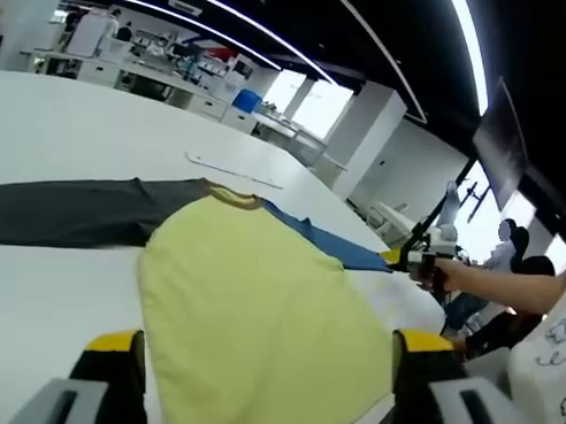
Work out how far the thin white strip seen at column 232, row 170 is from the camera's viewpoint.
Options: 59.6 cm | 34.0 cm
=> 59.6 cm
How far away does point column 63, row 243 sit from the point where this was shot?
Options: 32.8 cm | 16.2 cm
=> 16.2 cm
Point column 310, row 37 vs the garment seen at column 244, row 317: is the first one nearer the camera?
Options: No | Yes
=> No
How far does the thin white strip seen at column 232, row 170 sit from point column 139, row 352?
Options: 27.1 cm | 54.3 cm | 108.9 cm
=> 54.3 cm
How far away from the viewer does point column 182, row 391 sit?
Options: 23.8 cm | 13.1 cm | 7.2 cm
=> 13.1 cm
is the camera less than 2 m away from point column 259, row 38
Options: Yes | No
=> No
